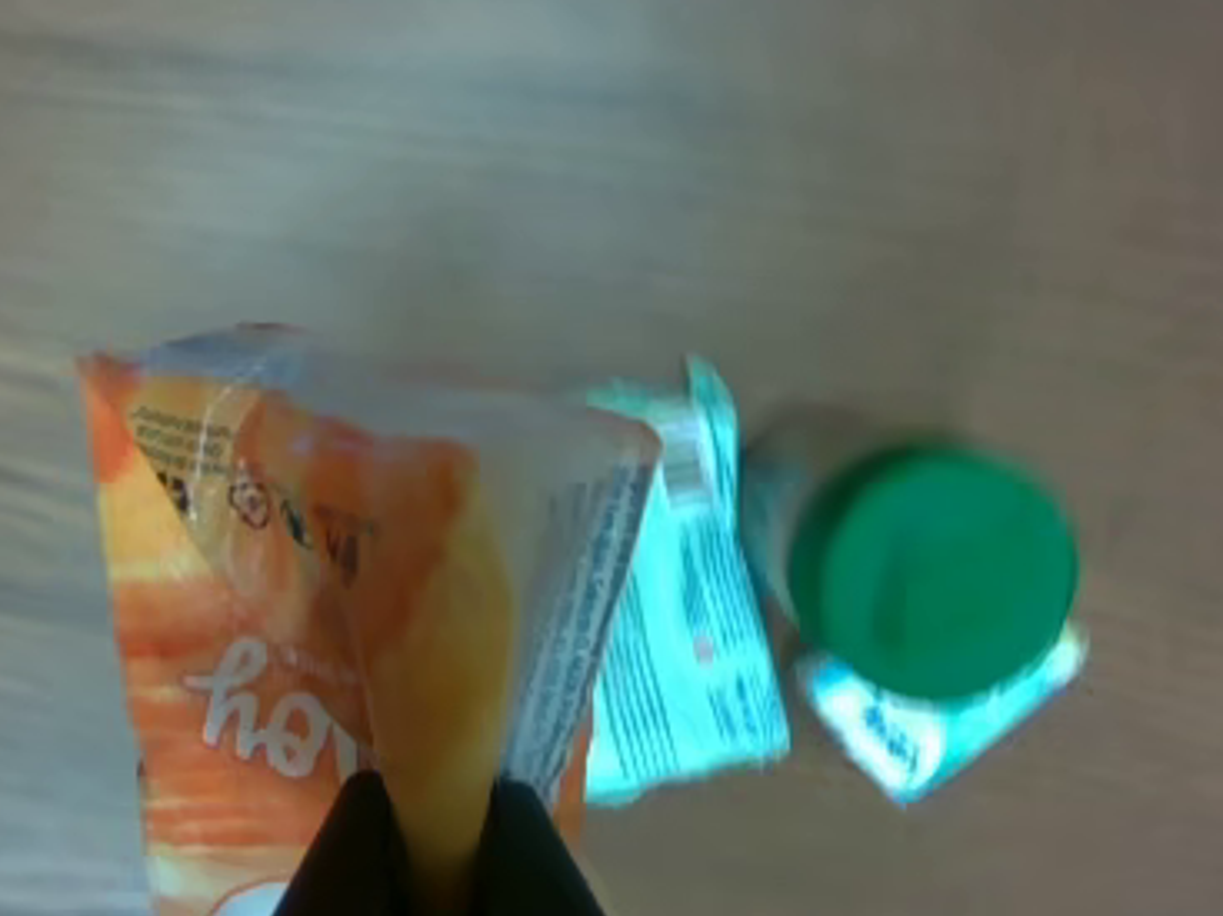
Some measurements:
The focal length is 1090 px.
Determine whether the green round lid is narrower than 20 cm. Yes or no? Yes
Please tell me the depth of the green round lid as seen from the camera. 26.0 cm
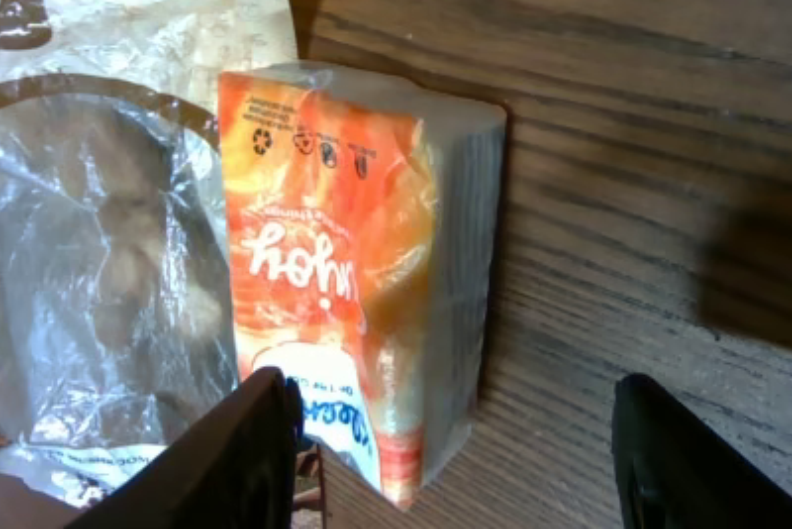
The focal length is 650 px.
Determine whether the packet at (363, 155) is narrower than 8 cm. Yes or no? Yes
Please tell me the depth of the packet at (363, 155) as seen from the camera. 10.1 cm
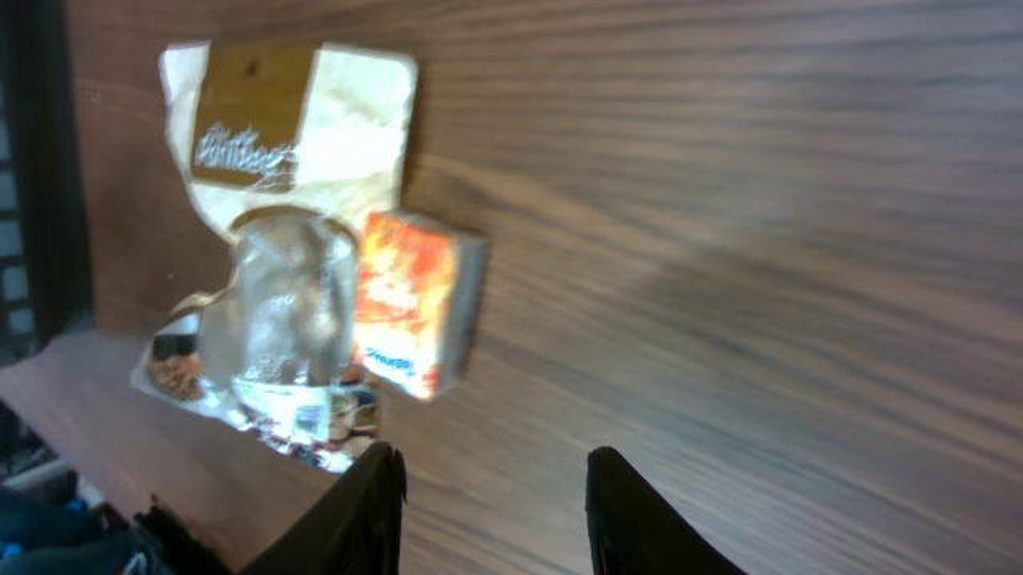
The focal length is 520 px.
Please tell me the depth of the packet at (421, 257) as seen from the camera. 21.5 cm
